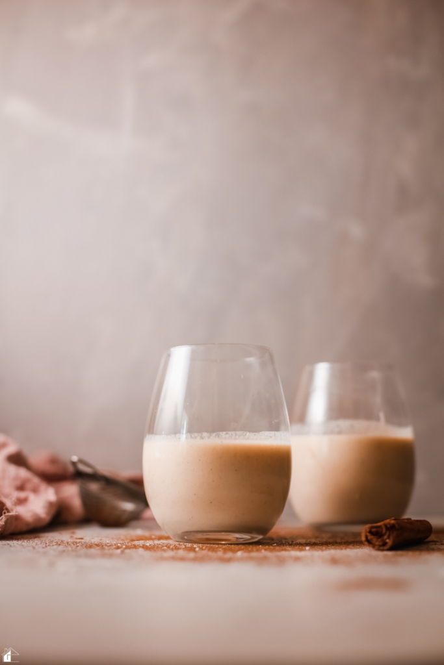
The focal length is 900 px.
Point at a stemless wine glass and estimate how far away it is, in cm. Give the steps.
Location: (218, 443)
Endpoints: (215, 542), (219, 343)
Size in the image = sqrt((219 - 215)**2 + (542 - 343)**2) = 199 px
Actual size ~ 12.0 cm
Depth = focal length * actual size / size in the image = 900 * 12.0 / 199 = 54.3 cm
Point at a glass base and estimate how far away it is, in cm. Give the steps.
Location: (217, 537)
Endpoints: (174, 537), (262, 537)
Size in the image = 262 - 174 = 88 px
Actual size ~ 5.3 cm
Depth = focal length * actual size / size in the image = 900 * 5.3 / 88 = 54.2 cm
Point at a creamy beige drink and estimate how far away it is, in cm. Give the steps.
Location: (218, 481)
Endpoints: (145, 486), (289, 478)
Size in the image = sqrt((289 - 145)**2 + (486 - 478)**2) = 144 px
Actual size ~ 8.6 cm
Depth = focal length * actual size / size in the image = 900 * 8.6 / 144 = 53.8 cm
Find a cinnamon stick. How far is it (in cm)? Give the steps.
Location: (396, 532)
Endpoints: (362, 537), (431, 528)
Size in the image = sqrt((431 - 362)**2 + (537 - 528)**2) = 70 px
Actual size ~ 4.2 cm
Depth = focal length * actual size / size in the image = 900 * 4.2 / 70 = 54.0 cm
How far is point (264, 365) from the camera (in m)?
0.57
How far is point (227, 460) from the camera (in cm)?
53.5
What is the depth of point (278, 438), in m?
0.56
